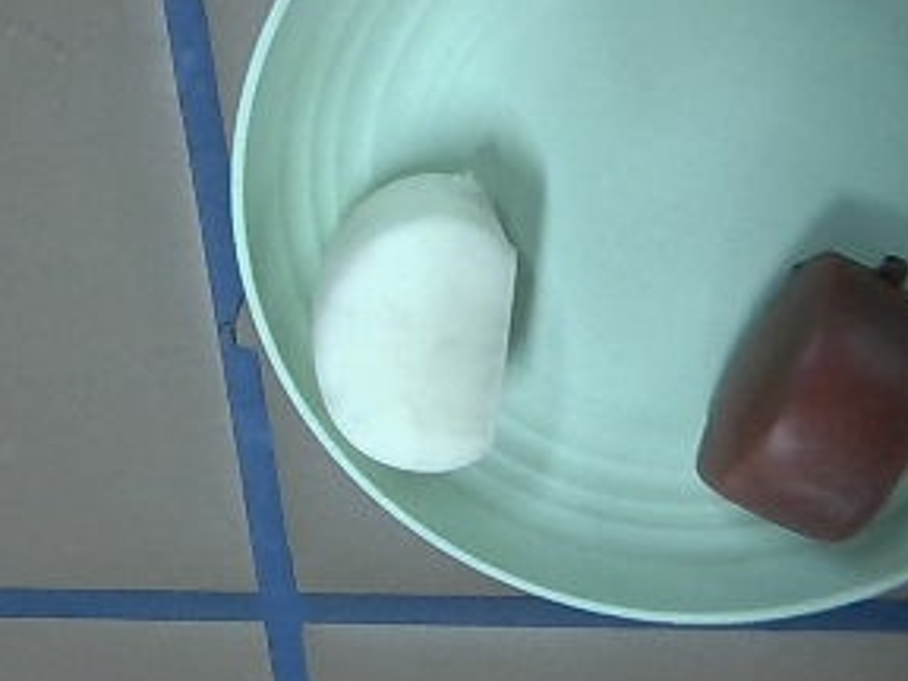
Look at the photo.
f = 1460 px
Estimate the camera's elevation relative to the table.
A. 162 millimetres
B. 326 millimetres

B

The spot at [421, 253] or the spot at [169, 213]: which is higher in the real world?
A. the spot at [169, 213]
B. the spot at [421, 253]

B

